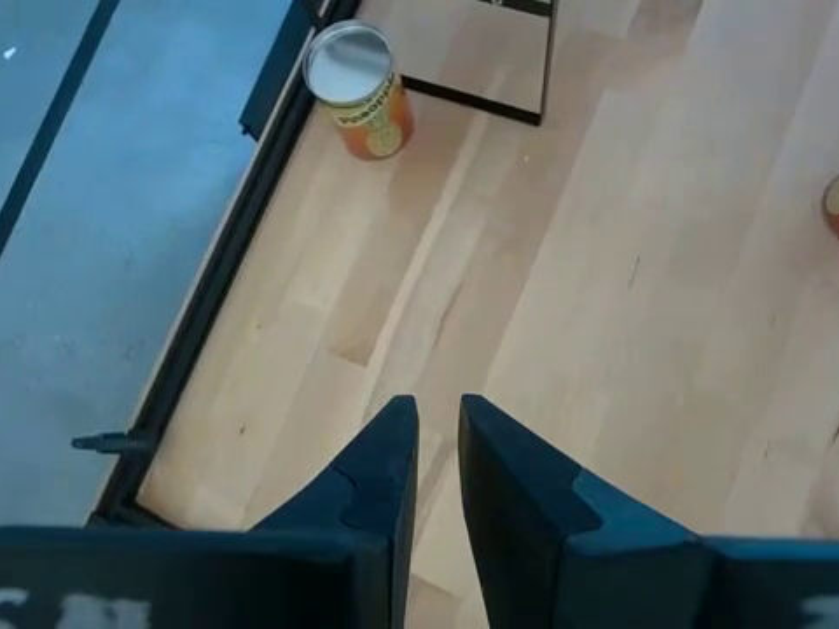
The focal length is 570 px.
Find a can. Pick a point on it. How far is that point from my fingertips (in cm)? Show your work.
Where the fingertips would meet: at (433, 418), depth ≈ 11.0 cm
Can: at (353, 81), depth ≈ 41.5 cm
Forward = object depth − fingertip depth = 41.5 − 11.0 = 30.5 cm
Right of the fingertips ≈ -3.0 cm
Down from the fingertips ≈ -19.5 cm
Total distance = √(forward² + right² + down²) = √(30.5² + (-3.0)² + (-19.5)²) = 36.3 cm
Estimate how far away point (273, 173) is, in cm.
51.4
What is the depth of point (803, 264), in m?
0.415
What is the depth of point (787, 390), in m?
0.403
